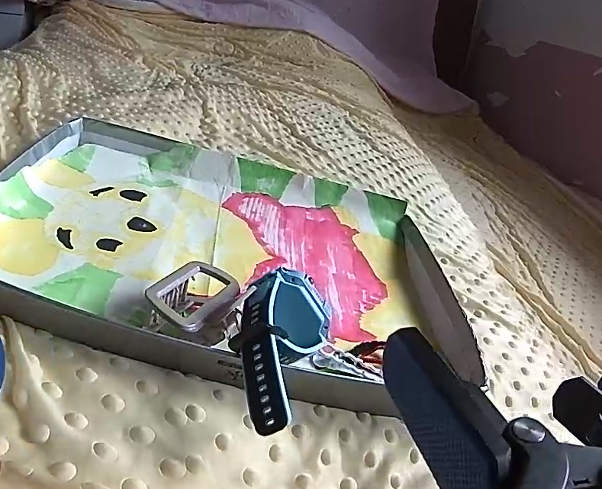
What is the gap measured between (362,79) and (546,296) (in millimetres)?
746

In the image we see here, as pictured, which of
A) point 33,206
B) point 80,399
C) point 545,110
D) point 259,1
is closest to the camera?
point 80,399

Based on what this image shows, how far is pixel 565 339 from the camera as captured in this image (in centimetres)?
54.6

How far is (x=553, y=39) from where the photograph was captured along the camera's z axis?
124.1 cm

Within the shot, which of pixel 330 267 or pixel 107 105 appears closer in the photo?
pixel 330 267

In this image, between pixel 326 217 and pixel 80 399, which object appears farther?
pixel 326 217

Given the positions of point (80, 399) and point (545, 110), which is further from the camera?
point (545, 110)

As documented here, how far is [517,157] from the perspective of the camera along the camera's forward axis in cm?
119.6

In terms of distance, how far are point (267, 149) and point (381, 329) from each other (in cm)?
32.0

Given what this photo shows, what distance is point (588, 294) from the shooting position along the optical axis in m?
0.682

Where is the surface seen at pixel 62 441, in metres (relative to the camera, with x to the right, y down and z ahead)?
(-0.098, 0.089, 0.173)

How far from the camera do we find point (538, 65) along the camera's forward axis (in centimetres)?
132.1

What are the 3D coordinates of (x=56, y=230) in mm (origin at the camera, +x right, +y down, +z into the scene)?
(-174, -8, 305)

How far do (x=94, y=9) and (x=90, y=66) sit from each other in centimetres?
45.3

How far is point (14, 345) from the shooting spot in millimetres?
203

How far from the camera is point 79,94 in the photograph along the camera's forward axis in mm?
565

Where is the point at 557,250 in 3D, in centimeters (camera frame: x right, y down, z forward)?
(49.1, 2.2, 79.8)

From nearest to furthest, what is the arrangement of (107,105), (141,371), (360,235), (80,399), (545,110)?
(80,399), (141,371), (360,235), (107,105), (545,110)

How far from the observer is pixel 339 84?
1.026m

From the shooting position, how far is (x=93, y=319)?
21.8 cm

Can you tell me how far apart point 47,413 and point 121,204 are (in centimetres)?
21.6

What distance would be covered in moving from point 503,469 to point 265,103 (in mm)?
754

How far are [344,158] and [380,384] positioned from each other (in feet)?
1.431
